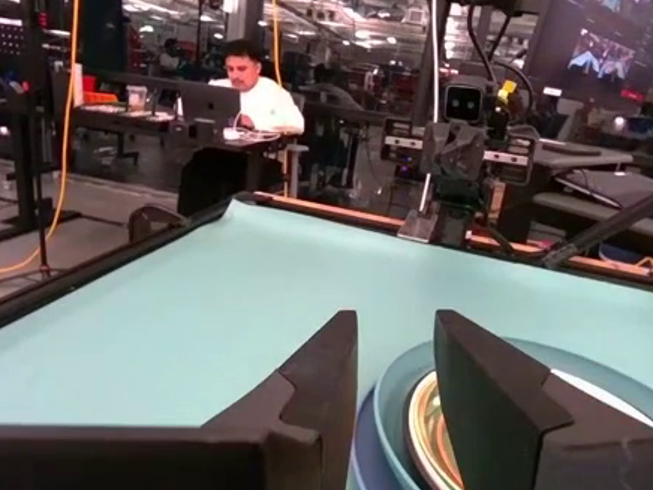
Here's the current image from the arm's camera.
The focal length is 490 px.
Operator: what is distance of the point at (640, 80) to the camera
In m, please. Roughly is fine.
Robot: 1.21
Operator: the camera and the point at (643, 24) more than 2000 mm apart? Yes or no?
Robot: No
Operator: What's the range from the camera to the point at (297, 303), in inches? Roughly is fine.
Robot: 21
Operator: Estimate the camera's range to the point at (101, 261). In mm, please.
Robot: 558
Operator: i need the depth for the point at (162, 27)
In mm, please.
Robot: 3595
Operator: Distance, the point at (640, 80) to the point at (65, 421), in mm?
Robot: 1429
